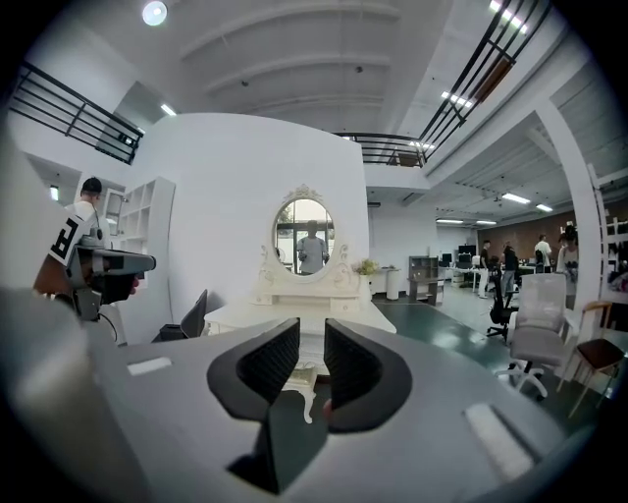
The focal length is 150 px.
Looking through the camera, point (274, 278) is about 118.4 cm away.
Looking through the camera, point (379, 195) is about 339.6 cm away.
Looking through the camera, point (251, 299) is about 105.8 cm away.
